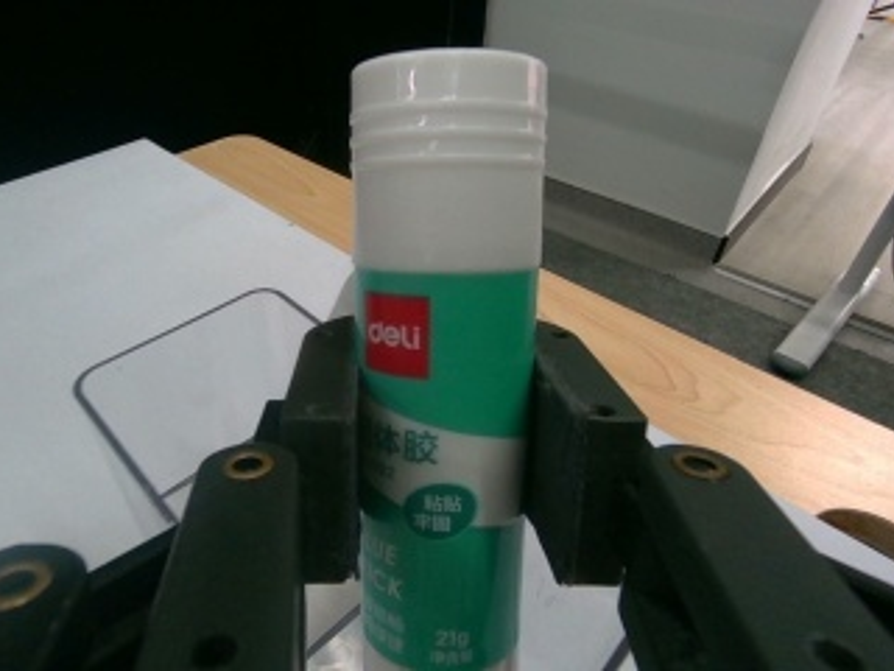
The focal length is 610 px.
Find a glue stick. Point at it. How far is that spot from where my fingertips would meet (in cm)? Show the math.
Where the fingertips would meet: at (429, 370), depth ≈ 11.2 cm
Glue stick: at (451, 104), depth ≈ 7.6 cm
Ahead = object depth − fingertip depth = 7.6 − 11.2 = -3.6 cm
Right of the fingertips ≈ 0.0 cm
Down from the fingertips ≈ -3.5 cm
Total distance = √(ahead² + right² + down²) = √((-3.6)² + 0.0² + (-3.5)²) = 5.0 cm
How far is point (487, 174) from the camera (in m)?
0.079
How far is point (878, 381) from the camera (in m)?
1.162
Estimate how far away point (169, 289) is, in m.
0.352
